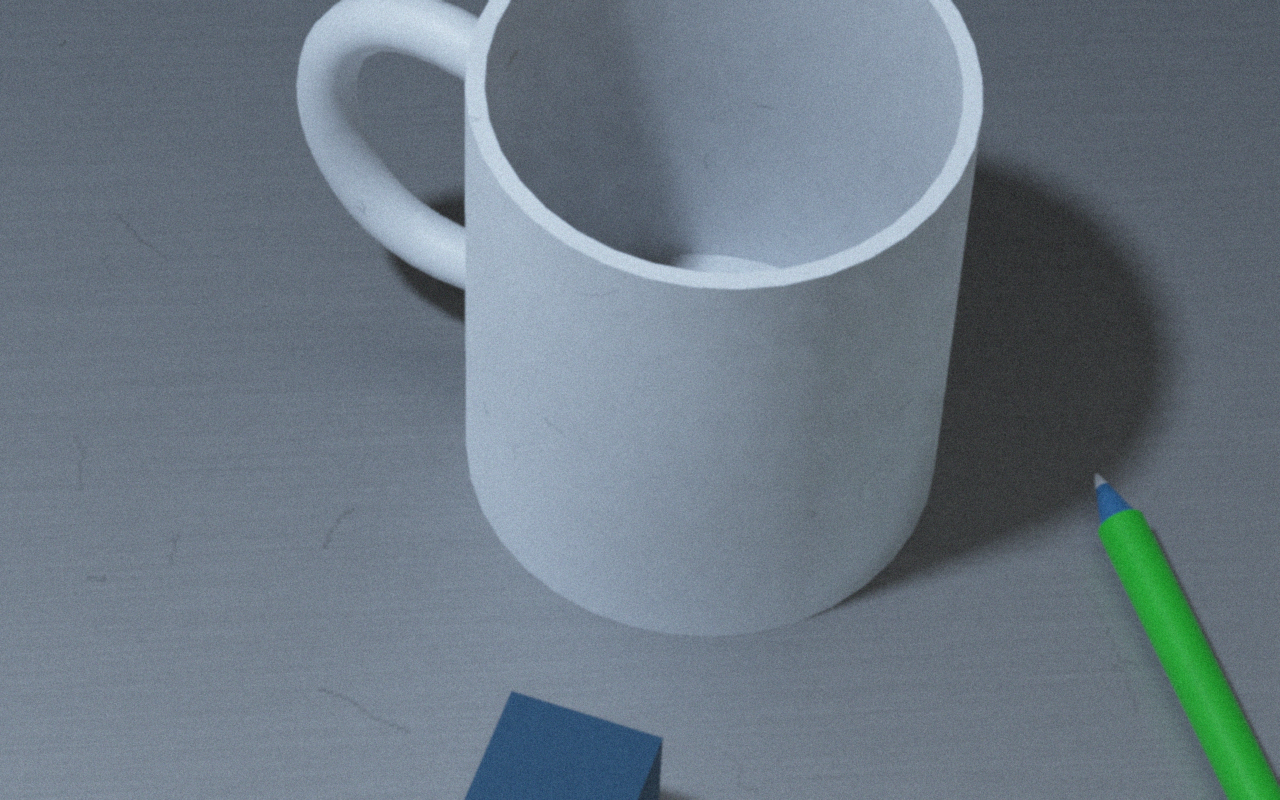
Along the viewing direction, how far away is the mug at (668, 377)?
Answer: Somewhere near 72.8 cm.
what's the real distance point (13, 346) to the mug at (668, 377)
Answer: My estimate is 14.3 cm.
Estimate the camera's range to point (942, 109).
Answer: Roughly 75.3 cm.
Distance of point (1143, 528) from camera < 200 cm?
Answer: Yes.
